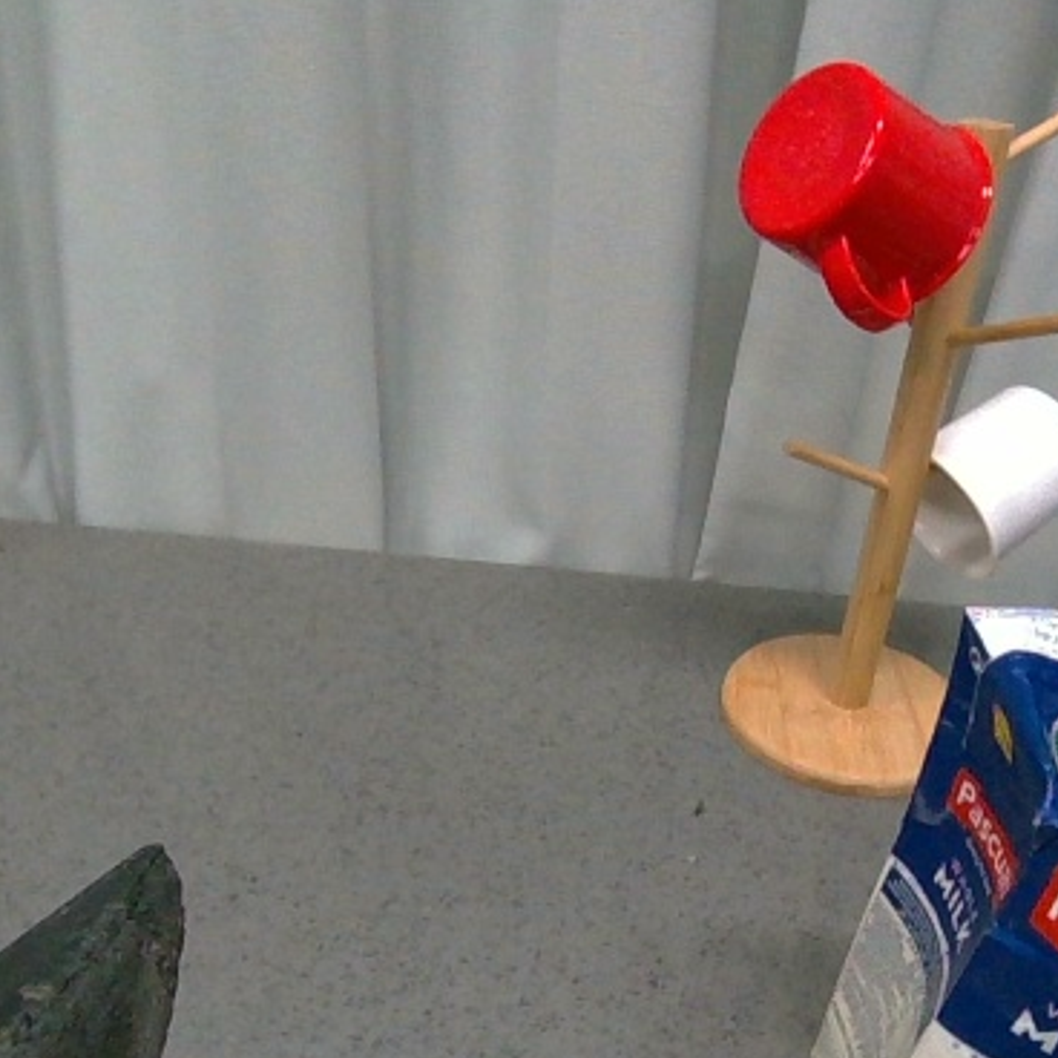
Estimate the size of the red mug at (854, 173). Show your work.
Real span ≈ 9.2 cm
Edges: (778, 102), (956, 269)
Span in pixels = √((956 - 778)² + (269 - 102)²) = 244 px
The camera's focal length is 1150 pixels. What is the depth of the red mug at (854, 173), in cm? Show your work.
Distance = focal length × real span / span in pixels = 1150 × 9.2 / 244 = 43.4 cm
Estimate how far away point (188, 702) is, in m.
0.588
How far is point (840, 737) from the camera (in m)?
0.578
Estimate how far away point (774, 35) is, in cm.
57.5
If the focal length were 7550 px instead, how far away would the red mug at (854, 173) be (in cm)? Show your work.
Distance = focal length × real span / span in pixels = 7550 × 9.2 / 244 = 284.7 cm
